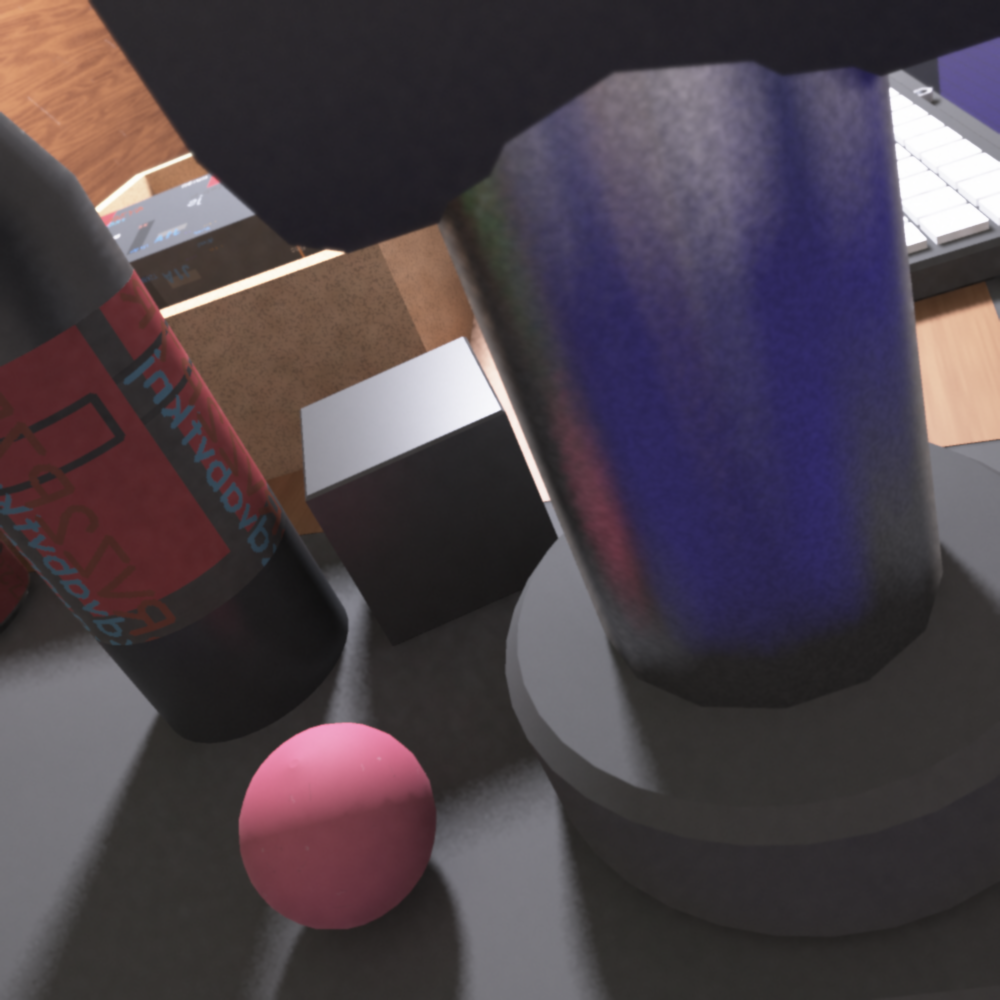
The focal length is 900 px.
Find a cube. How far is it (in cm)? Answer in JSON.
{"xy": [424, 491], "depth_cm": 22.9}
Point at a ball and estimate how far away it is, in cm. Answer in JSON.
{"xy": [337, 826], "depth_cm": 16.5}
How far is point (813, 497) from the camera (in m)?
0.126
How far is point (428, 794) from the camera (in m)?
0.181
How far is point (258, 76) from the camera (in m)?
0.091
